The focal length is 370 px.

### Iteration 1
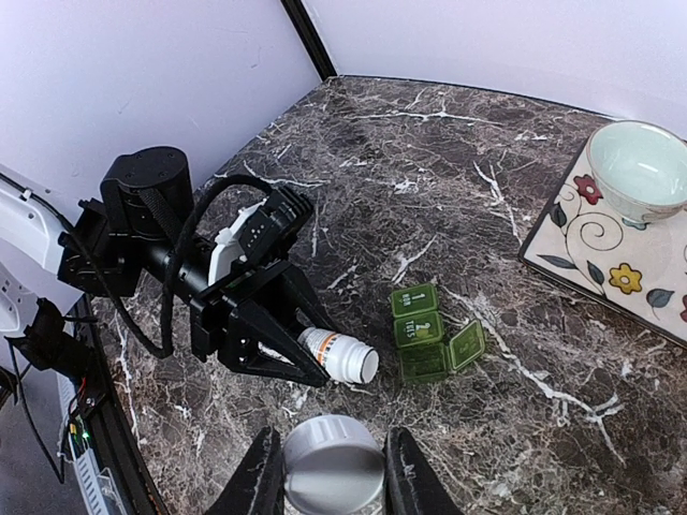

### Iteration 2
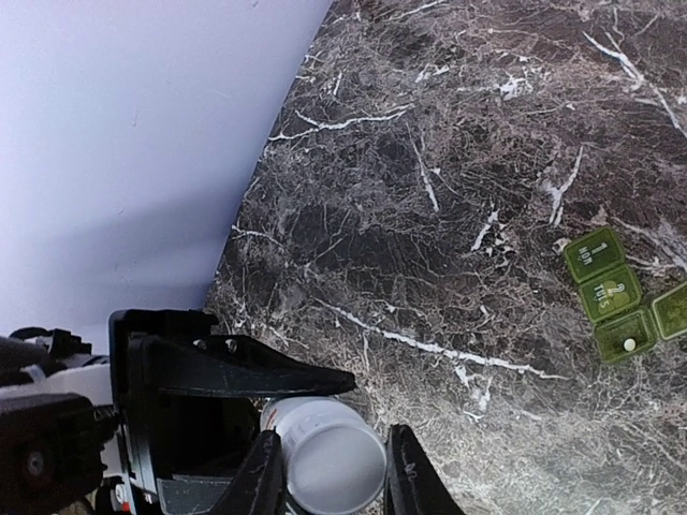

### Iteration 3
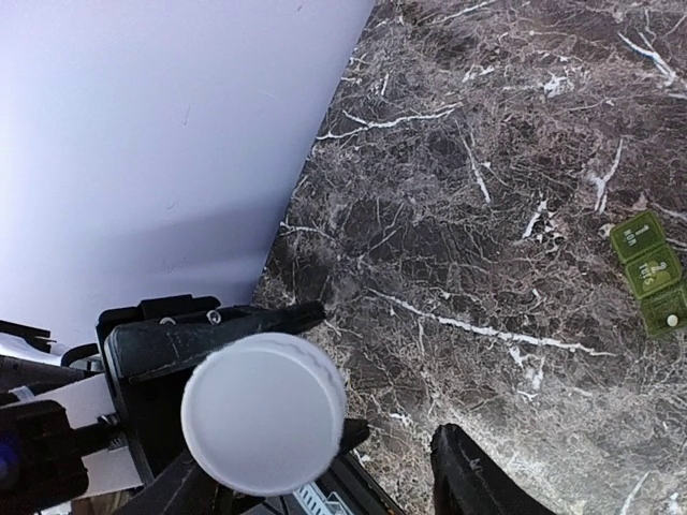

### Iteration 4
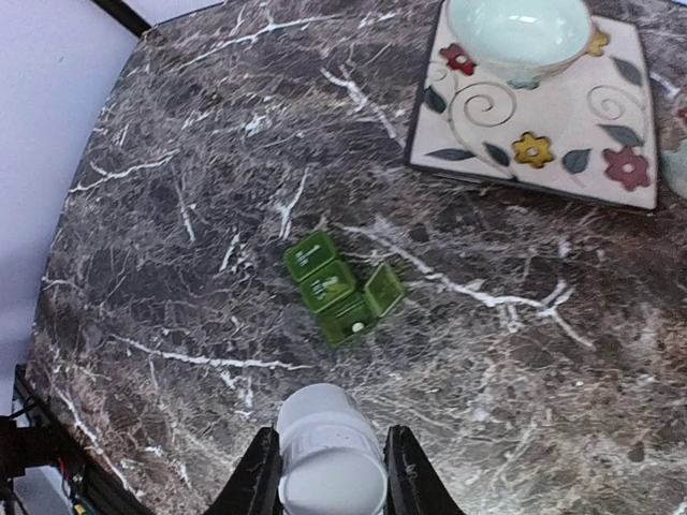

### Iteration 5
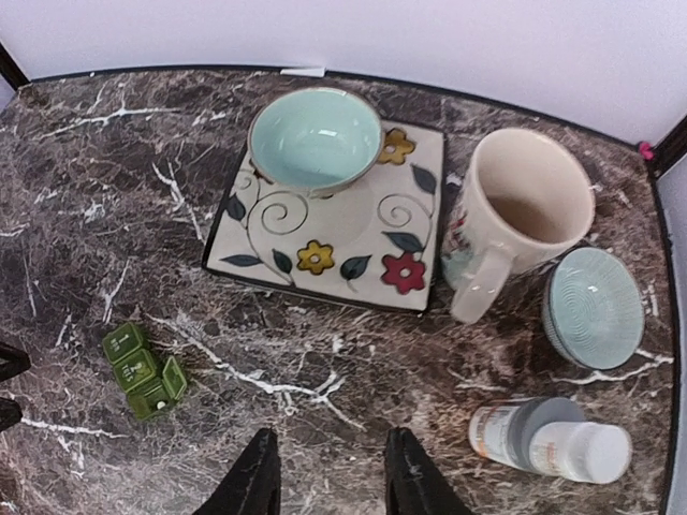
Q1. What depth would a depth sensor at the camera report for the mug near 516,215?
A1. 29 centimetres.

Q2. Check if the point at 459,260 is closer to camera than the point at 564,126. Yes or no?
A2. Yes.

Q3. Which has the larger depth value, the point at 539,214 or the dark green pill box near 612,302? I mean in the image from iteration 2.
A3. The point at 539,214.

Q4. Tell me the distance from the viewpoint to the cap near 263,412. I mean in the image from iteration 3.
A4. 6 centimetres.

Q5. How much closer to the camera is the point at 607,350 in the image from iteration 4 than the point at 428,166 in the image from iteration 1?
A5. 24 centimetres.

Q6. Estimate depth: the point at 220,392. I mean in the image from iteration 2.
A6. 12 centimetres.

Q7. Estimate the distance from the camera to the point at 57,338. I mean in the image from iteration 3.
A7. 53 centimetres.

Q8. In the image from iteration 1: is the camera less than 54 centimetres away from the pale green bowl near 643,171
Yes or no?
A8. Yes.

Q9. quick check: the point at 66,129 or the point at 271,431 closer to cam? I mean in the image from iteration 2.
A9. The point at 271,431.

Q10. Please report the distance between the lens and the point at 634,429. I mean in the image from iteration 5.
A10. 26 centimetres.

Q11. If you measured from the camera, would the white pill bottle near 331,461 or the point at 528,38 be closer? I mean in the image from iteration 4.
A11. The white pill bottle near 331,461.

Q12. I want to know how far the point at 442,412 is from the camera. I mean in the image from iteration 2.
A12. 28 centimetres.

